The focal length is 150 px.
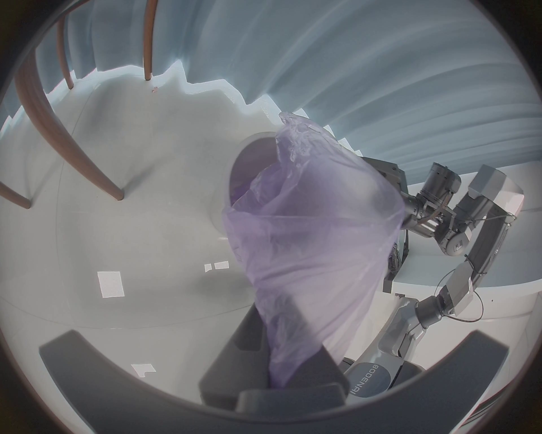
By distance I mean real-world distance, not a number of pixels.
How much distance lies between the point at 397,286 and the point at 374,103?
4.698 feet

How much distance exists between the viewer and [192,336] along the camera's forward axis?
310 mm

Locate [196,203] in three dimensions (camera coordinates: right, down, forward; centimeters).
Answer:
(-20.5, -4.1, 37.6)

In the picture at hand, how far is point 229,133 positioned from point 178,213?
1.004ft

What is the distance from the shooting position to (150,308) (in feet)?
0.880

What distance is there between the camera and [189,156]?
37.1 cm

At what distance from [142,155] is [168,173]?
0.313 feet

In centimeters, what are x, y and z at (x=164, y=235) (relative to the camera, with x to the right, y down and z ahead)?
(-26.9, 4.5, 32.3)

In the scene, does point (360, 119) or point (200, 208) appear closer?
point (200, 208)

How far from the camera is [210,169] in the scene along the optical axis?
40.4cm

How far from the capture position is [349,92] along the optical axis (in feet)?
1.386

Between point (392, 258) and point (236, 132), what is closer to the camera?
point (236, 132)

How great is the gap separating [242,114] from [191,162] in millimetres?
275

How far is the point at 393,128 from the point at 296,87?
0.608 m

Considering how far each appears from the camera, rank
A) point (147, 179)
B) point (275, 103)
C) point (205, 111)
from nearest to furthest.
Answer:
point (147, 179)
point (205, 111)
point (275, 103)

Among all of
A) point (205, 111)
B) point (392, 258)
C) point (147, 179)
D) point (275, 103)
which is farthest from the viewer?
point (392, 258)

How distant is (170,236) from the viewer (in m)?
0.330

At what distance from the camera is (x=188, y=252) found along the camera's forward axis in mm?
351

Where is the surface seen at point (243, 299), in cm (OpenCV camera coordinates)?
(-8.4, 25.3, 41.3)

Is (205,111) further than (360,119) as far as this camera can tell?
No

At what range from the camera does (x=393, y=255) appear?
107.2 centimetres

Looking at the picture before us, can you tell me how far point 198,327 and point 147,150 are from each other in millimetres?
509

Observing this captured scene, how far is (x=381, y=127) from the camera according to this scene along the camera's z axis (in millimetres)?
600
